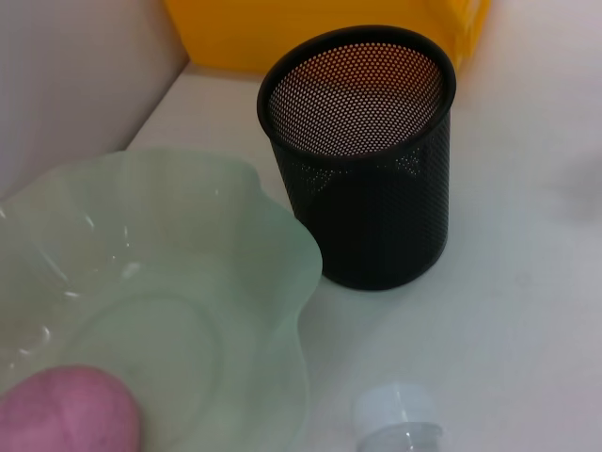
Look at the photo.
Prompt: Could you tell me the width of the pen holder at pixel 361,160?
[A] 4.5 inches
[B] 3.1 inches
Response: B

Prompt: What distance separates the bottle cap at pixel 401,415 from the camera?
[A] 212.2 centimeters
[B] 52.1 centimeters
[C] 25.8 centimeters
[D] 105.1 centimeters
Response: C

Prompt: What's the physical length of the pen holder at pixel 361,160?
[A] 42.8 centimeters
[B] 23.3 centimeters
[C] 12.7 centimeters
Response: C

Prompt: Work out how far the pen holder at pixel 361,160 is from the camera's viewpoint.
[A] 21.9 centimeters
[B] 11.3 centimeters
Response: A

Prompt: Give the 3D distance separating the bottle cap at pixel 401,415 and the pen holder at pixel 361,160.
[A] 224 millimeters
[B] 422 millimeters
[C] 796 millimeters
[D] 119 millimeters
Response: D

